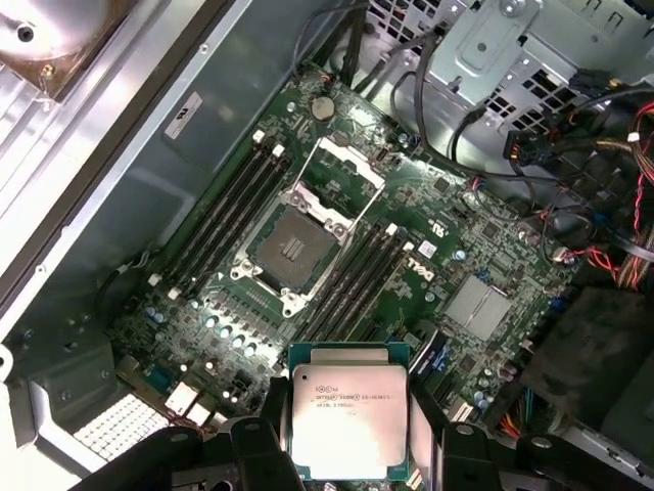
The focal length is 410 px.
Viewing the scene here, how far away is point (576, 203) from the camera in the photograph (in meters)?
0.34

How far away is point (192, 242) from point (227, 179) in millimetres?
62

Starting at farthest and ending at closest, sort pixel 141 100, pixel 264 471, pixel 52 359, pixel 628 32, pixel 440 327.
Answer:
pixel 440 327, pixel 628 32, pixel 52 359, pixel 141 100, pixel 264 471

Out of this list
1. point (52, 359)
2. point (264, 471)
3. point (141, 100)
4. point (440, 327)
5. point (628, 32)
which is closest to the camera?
point (264, 471)

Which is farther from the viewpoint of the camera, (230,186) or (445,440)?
(230,186)

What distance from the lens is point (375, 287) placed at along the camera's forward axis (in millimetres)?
349

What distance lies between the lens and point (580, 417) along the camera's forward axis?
0.25 meters

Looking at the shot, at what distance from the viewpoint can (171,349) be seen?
34.9 centimetres

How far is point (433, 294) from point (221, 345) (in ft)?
0.62

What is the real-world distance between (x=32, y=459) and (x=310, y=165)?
0.27m

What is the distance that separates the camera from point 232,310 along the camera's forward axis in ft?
1.14

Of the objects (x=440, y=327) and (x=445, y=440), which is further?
(x=440, y=327)

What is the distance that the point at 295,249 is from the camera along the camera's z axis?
34.9cm

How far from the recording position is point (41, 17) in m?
0.32

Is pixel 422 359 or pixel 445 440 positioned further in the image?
pixel 422 359

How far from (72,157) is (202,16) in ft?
0.80

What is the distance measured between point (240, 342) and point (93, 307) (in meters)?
0.12

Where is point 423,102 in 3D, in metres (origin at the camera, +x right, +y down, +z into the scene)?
(0.090, -0.137, 0.368)

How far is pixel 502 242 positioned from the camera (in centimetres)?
35.5

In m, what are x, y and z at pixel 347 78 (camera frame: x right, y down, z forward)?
(0.021, -0.159, 0.366)

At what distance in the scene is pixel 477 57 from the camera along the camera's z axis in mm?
273

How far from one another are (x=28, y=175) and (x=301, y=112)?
26.0 centimetres

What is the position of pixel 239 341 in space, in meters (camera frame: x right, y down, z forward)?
(-0.072, 0.074, 0.342)
